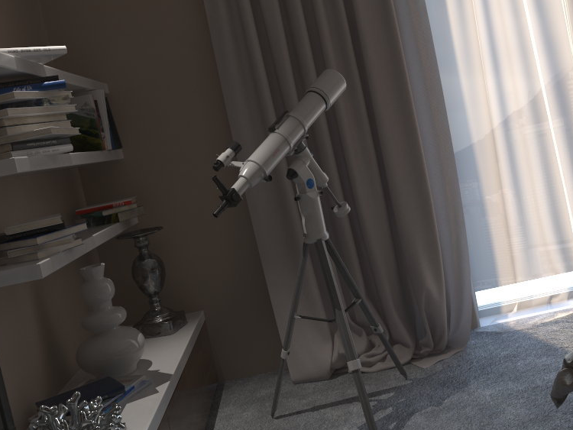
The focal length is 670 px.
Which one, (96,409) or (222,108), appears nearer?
(96,409)

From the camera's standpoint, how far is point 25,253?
2.19 metres

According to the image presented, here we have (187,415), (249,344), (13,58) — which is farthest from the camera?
(249,344)

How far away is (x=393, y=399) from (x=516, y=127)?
1.46m

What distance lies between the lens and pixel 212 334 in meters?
3.47

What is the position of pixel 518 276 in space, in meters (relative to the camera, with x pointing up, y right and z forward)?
(-0.32, 1.20, 3.44)

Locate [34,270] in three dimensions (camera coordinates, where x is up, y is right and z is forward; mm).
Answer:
(-167, -759, 2081)

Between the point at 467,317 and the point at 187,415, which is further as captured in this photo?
the point at 467,317

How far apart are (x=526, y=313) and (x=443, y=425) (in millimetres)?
1146

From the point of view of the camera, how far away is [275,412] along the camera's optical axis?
2968 mm

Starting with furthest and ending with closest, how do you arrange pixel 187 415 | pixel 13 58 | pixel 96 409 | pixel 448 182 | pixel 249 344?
pixel 249 344
pixel 448 182
pixel 187 415
pixel 13 58
pixel 96 409

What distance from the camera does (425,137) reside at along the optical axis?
10.6ft

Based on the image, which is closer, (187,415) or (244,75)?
(187,415)

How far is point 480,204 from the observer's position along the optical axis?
3335mm

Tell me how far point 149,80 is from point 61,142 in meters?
1.03

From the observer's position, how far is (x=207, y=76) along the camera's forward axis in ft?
10.9

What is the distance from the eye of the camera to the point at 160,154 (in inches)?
133

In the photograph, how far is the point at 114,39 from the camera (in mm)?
3301

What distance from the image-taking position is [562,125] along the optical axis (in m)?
3.33

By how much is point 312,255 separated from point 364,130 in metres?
0.66

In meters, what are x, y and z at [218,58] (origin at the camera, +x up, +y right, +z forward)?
(0.75, -0.33, 3.23)

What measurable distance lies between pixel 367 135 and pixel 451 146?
427mm

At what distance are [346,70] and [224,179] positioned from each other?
0.81 meters
